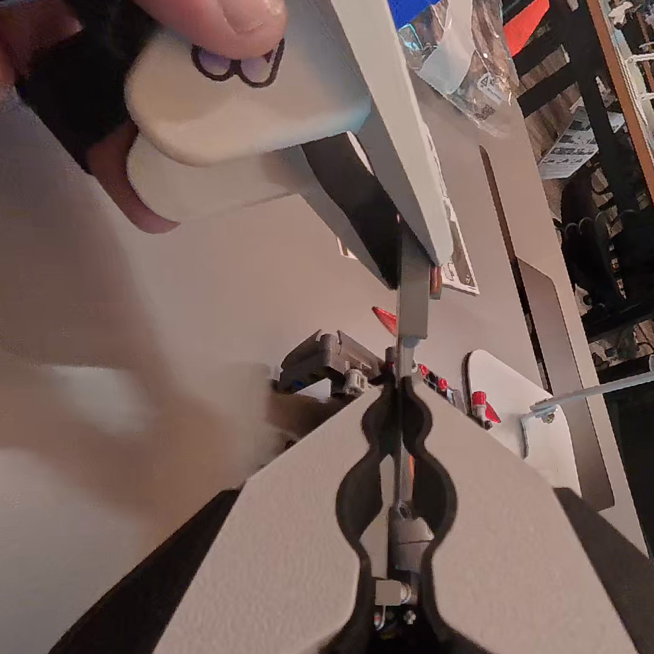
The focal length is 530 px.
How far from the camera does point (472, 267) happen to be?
0.441m

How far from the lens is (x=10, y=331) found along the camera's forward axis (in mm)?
175

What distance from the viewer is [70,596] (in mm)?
149

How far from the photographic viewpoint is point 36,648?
0.137 meters

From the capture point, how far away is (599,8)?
5.924ft

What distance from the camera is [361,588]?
69mm

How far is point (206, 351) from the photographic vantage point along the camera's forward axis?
22.1cm

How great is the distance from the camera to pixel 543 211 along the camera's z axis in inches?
25.79
